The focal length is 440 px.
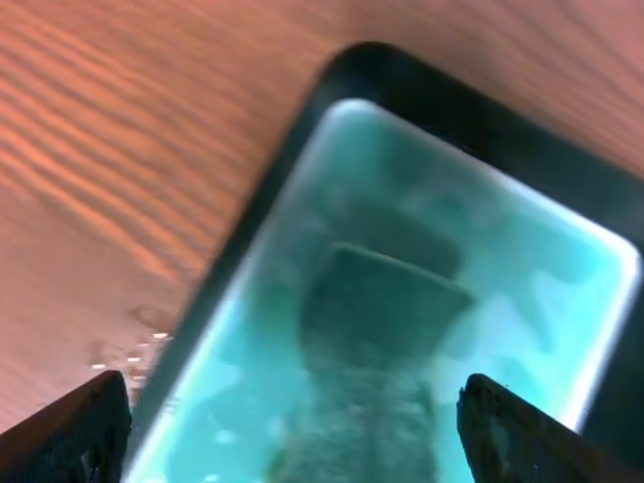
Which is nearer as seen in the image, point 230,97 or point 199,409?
point 199,409

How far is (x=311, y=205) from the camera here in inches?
8.14

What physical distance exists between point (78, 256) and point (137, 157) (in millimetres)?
54

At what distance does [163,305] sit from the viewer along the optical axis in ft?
0.64

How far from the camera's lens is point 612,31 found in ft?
0.79

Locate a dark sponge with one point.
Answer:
[379,334]

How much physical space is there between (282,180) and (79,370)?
0.13 meters

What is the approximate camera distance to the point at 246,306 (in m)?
0.20

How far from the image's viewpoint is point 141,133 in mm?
205

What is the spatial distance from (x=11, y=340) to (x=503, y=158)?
24.1 centimetres

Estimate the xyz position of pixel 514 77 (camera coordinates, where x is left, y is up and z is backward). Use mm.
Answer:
(-99, 85, -232)

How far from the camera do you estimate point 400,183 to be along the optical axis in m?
0.21

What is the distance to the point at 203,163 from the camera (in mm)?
206

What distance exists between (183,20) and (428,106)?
0.422 ft

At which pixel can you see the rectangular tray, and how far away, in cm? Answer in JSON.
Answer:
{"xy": [301, 145], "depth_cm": 20.6}

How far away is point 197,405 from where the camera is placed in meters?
0.19

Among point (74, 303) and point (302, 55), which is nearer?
point (74, 303)

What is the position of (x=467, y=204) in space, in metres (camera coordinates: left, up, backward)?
(-0.070, 0.018, -0.215)
